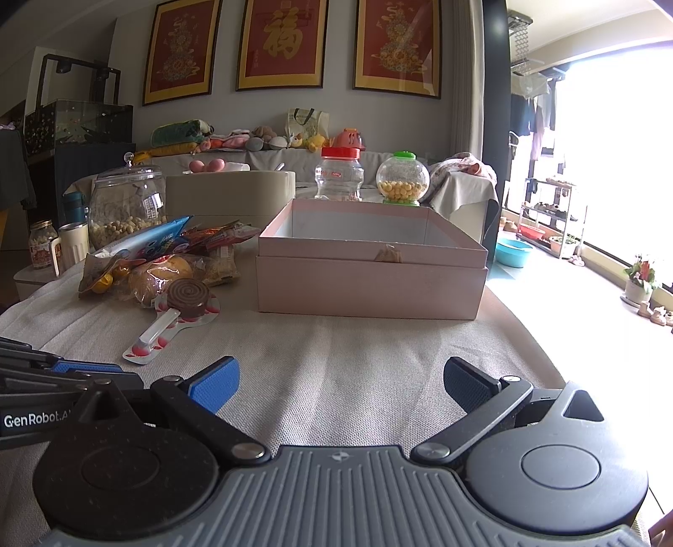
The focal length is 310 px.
Operator: Please determine whether the spot at pixel (x=237, y=122) is closer to the camera than the spot at pixel (x=225, y=453).
Robot: nope
Operator: Which is the far one, the spot at pixel (x=382, y=23) or the spot at pixel (x=129, y=293)?
Robot: the spot at pixel (x=382, y=23)
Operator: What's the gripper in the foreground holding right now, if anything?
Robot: Nothing, the jaws are empty.
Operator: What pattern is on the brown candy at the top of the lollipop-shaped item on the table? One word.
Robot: Spiral
Operator: Looking at this photo, what's the depth of the box at (x=370, y=265)?
Robot: 0.27 m
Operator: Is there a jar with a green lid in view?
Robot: Yes, there is a round clear jar with a green lid.
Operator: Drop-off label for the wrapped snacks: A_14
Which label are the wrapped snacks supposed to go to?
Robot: A_14
